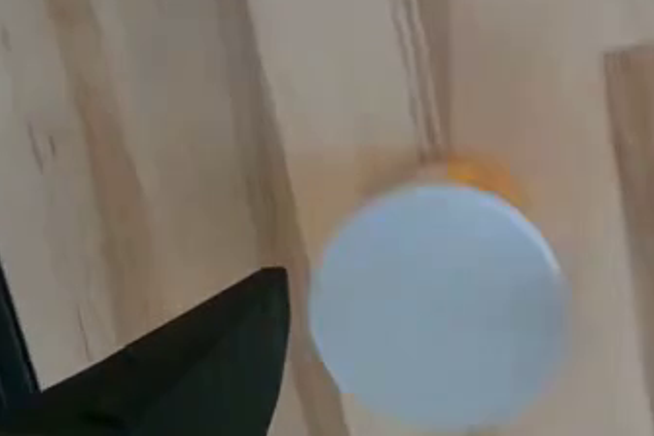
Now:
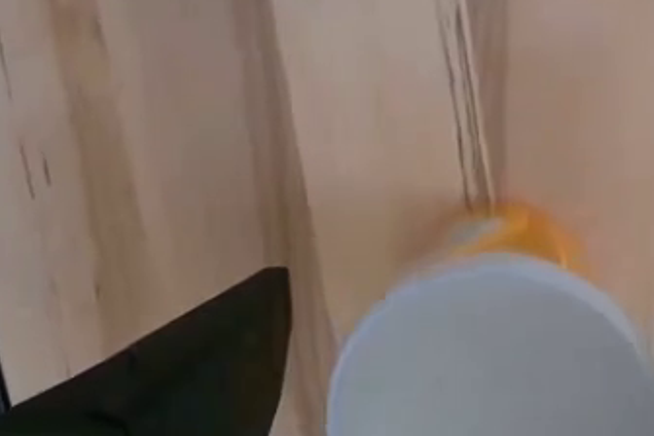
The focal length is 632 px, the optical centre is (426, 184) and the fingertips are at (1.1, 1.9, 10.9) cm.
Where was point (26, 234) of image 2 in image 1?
[38, 208]
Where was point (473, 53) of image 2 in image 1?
[422, 29]
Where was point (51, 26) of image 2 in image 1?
[52, 19]
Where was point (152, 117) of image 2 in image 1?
[147, 97]
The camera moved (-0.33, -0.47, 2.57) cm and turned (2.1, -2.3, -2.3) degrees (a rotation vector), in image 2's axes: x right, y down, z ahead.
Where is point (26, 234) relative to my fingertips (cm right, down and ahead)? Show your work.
Same point in image 1: (38, 208)
Lens distortion: small
With the camera's turn undone = (38, 208) rotated by (-2.1, 2.3, 2.3) degrees = (70, 216)
Disparity in x = 70 - 26 = 44 px
Pixels from centre = 70 - 426 = -356 px
Depth = (focal length * move right - pixels from centre * move ahead) / disparity = (632 * (-0.33) - (-356) * 2.57) / 44 = (-208.56 - (-914.92)) / 44 = 706.36 / 44 = 16.1 cm
Right of the camera = (x - centre x) * depth / focal length = (26 - 426) * 16.1 / 632 = -10.2 cm
Down from the camera = (y - centre y) * depth / focal length = (234 - 184) * 16.1 / 632 = 1.3 cm
Offset = (right, down, depth) - fingertips = (-10.2, 1.3, 16.1) - (1.1, 1.9, 10.9) = (-11.3, -0.6, 5.2) cm
If I closed now, would that point be between the fingertips? no
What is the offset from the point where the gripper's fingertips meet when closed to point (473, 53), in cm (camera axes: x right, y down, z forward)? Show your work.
Same point in image 1: (422, 29)
Lens distortion: small
With the camera's turn undone = (422, 29) rotated by (-2.1, 2.3, 2.3) degrees = (453, 54)
Disparity in x = 453 - 473 = -20 px
Pixels from centre = 453 - 426 = 27 px
Depth = (focal length * move right - pixels from centre * move ahead) / disparity = (632 * (-0.33) - 27 * 2.57) / (-20) = (-208.56 - 69.39) / (-20) = -277.95 / (-20) = 13.9 cm
Right of the camera = (x - centre x) * depth / focal length = (473 - 426) * 13.9 / 632 = 1.0 cm
Down from the camera = (y - centre y) * depth / focal length = (53 - 184) * 13.9 / 632 = -2.9 cm
Offset = (right, down, depth) - fingertips = (1.0, -2.9, 13.9) - (1.1, 1.9, 10.9) = (-0.1, -4.8, 3.0) cm
If I closed now, would that point be between the fingertips? no
